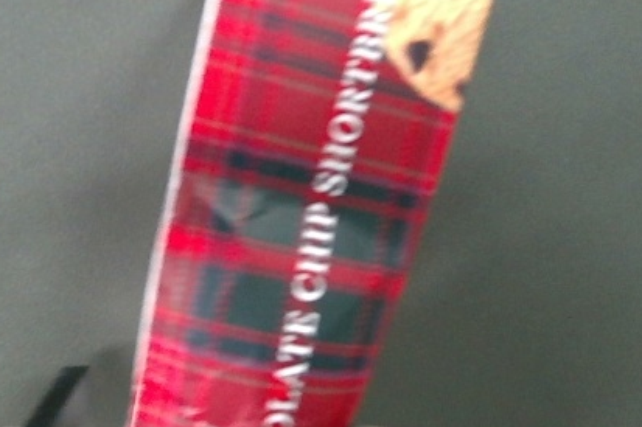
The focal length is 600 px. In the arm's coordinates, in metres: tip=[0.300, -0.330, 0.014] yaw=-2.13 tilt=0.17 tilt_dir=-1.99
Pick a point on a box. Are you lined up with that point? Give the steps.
Box: at (313, 230)
Going straight down, the gripper lands at: (188, 384)
Offset right in the image ~ 0.012 m
Offset up in the image ~ 0.057 m
Image right, in the arm's axes = (cos(yaw), sin(yaw)) = (cos(-2.13), sin(-2.13)) = (-0.531, -0.848)
Image up, in the arm's axes = (-sin(yaw), cos(yaw)) = (0.848, -0.531)
Move = offset right * image right + offset up * image up = 0.012 * (-0.531, -0.848) + 0.057 * (0.848, -0.531) = (0.042, -0.040) m
Goal = tip + move = (0.300, -0.330) + (0.042, -0.040) = (0.342, -0.370) m
Length of the move = sqrt(0.042**2 + (-0.040)**2) = 0.058 m
Lined up (within 0.02 m)? 0.058 >= 0.02, so no
